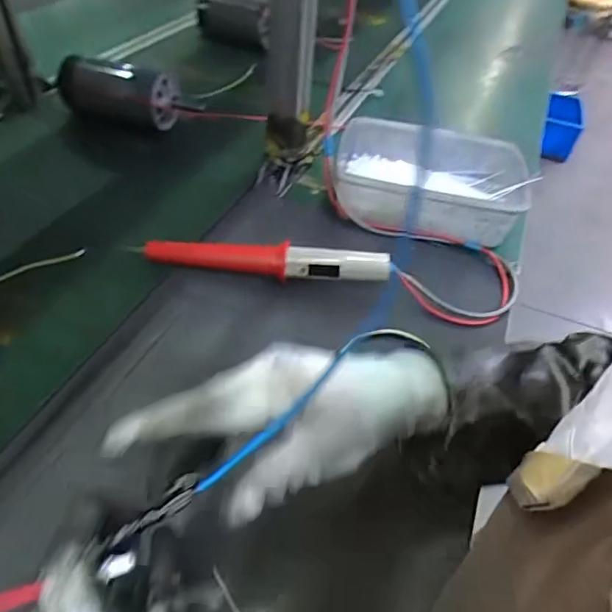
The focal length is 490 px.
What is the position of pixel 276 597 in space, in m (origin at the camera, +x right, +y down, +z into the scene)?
(-0.019, 0.189, 0.317)

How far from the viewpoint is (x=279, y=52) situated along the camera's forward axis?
3.380 feet

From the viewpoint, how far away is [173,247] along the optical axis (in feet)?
1.655

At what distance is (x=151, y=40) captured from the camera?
1.091 meters

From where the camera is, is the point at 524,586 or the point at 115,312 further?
the point at 115,312

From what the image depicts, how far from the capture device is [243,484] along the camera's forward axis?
25.2 centimetres

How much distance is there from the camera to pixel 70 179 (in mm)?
646

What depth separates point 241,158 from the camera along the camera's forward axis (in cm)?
67.4

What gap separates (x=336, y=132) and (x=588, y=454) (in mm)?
667

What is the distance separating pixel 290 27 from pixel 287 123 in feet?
1.574

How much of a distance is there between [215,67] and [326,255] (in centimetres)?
81.9

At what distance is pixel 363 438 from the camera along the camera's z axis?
0.857ft

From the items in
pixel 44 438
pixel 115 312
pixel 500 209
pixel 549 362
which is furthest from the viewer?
pixel 500 209

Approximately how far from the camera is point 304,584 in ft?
1.067

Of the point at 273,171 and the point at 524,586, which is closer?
the point at 524,586

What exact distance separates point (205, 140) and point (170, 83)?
0.093 meters

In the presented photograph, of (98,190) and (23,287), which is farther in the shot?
(98,190)

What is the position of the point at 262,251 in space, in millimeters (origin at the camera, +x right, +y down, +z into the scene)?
(-44, -56, 504)

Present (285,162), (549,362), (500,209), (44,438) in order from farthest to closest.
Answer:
(285,162), (500,209), (44,438), (549,362)

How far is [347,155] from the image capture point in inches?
26.33

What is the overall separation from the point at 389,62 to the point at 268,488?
0.968 metres

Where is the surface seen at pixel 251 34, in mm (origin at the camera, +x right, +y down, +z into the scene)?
(-113, -561, 1006)

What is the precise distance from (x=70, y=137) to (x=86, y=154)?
4.0 centimetres
